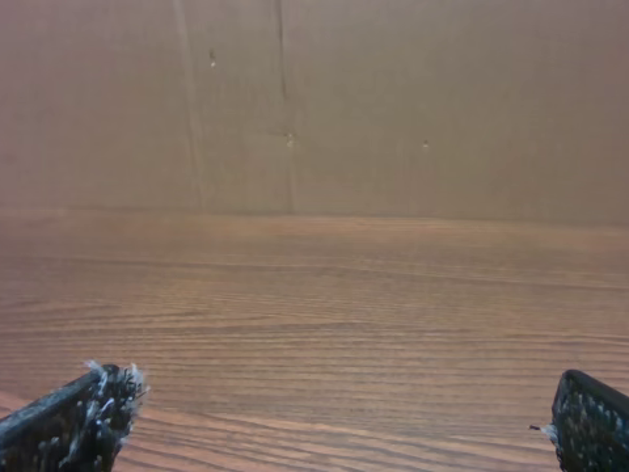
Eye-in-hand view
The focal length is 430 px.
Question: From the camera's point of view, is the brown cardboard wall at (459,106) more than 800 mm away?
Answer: no

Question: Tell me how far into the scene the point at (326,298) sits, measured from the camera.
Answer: approximately 452 mm

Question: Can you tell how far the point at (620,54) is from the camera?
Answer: approximately 482 mm

